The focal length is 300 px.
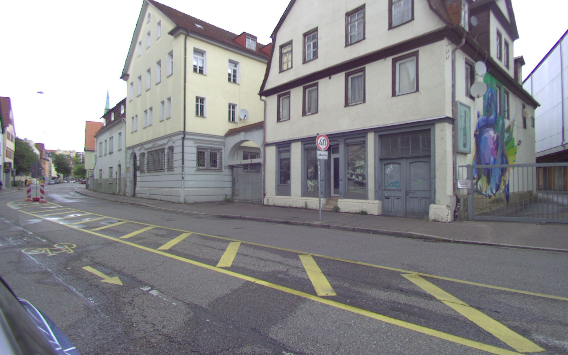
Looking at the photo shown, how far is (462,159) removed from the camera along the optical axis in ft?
37.5

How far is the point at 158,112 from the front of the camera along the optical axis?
21607 millimetres

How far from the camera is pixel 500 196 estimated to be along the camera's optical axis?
46.7 feet

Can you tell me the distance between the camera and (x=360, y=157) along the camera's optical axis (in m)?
13.3

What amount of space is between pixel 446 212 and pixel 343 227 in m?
3.78

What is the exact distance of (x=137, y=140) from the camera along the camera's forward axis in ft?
81.6

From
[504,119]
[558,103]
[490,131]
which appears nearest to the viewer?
[490,131]

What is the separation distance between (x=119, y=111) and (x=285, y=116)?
25.4m

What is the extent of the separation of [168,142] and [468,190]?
57.6 ft

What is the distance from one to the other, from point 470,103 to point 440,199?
4522 millimetres

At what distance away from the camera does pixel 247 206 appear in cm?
1752

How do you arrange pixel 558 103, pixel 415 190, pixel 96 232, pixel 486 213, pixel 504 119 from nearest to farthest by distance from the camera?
pixel 96 232, pixel 415 190, pixel 486 213, pixel 504 119, pixel 558 103

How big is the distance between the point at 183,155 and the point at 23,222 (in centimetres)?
929

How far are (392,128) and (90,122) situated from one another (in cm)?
6328

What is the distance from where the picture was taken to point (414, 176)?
11542 millimetres

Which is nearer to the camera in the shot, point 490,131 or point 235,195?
point 490,131

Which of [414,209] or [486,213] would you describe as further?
[486,213]

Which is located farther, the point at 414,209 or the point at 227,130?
the point at 227,130

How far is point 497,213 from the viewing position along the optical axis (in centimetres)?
1253

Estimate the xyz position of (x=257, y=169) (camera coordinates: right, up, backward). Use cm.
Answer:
(-177, 58, -2325)

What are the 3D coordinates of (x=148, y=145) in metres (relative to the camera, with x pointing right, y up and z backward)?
(-10.29, 2.40, -23.22)

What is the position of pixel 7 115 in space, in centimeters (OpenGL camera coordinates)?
(-4264, 929, -4619)

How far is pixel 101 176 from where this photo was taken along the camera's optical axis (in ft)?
118
